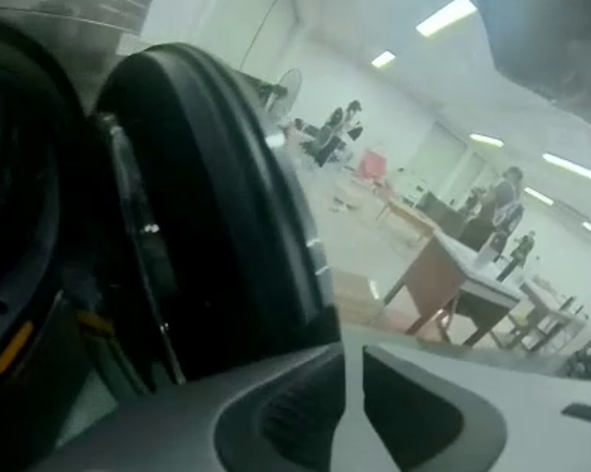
lens-to-surface at (x=522, y=66) distance (centimetres): 10.5
measured depth of the surface at (x=512, y=72) (centimetres): 11.9
dist the surface at (x=441, y=241) to the surface at (x=522, y=66) (centimetres): 127.4
depth of the surface at (x=441, y=241) (centimetres): 116.4
the surface at (x=480, y=47) camera depth (centimetres): 189.2
the surface at (x=512, y=72) to the surface at (x=480, y=47) dist (centimetres): 378.4
